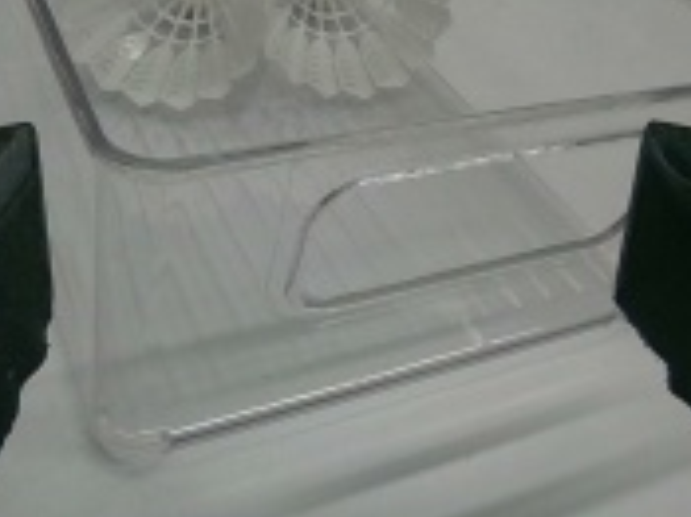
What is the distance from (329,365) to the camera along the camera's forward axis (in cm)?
19.2

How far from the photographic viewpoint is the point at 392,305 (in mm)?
182

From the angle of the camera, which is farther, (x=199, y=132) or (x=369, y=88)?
(x=369, y=88)

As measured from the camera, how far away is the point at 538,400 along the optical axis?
210 mm

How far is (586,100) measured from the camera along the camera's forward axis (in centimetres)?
15.9

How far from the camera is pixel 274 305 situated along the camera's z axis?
16.1cm

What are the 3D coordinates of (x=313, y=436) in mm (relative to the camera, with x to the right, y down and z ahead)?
(-7, 39, 190)

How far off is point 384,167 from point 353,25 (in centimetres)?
15.8

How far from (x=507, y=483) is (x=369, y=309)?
0.165 ft

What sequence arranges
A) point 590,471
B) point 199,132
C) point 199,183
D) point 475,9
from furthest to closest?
point 475,9 → point 199,132 → point 590,471 → point 199,183

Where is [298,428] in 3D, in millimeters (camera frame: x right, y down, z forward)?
(-11, 37, 190)

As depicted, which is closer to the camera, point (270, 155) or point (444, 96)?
point (270, 155)

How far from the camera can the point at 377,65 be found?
28.7 centimetres

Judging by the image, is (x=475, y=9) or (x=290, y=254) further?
(x=475, y=9)

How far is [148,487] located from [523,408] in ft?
0.293

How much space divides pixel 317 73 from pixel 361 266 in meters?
0.118

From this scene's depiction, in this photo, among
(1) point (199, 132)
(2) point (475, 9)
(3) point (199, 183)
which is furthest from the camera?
(2) point (475, 9)

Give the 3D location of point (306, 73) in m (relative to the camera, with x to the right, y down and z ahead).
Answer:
(-0.014, -0.062, 0.281)

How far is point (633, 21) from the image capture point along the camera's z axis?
0.226 metres

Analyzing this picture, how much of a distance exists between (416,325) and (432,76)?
0.137 m

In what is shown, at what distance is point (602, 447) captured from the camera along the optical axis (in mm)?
204

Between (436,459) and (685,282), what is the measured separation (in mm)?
106

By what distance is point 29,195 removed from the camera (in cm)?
9.2
